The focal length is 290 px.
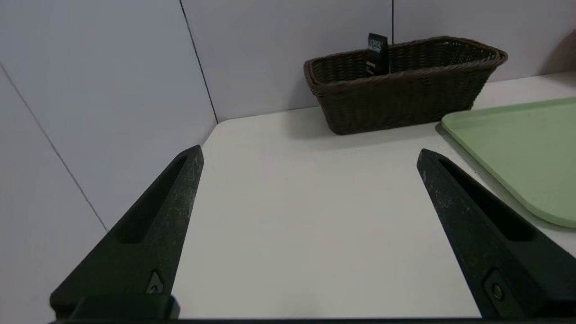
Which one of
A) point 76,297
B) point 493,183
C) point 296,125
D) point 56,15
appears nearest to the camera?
point 76,297

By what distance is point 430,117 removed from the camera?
18.80 inches

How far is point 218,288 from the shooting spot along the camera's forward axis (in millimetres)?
271

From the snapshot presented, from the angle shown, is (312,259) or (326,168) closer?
(312,259)

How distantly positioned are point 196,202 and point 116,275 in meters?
0.353

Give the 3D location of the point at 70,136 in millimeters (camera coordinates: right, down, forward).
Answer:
(-213, -27, 282)

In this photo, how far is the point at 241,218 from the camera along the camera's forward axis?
35.5 centimetres

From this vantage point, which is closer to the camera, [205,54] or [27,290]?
[27,290]

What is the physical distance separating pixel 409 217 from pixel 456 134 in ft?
0.614

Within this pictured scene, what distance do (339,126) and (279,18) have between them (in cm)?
25.4

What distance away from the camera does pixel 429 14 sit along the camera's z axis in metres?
0.543

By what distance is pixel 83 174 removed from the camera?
0.962 ft

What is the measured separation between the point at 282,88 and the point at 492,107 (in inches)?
15.59

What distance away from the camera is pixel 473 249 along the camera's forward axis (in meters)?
0.085

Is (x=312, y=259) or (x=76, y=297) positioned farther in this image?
(x=312, y=259)

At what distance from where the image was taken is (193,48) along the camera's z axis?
59.5 cm

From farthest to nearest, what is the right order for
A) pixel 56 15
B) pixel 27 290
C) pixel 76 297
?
pixel 56 15
pixel 27 290
pixel 76 297

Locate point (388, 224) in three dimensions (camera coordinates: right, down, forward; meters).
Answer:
(0.105, 0.063, 0.301)

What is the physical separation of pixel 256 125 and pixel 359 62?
245 mm

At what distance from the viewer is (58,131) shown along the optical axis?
0.270m

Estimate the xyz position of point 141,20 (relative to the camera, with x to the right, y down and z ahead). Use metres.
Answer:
(-0.212, -0.208, 0.416)

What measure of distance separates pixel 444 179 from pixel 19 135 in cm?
30.5

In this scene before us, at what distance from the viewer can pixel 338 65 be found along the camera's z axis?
1.906 feet
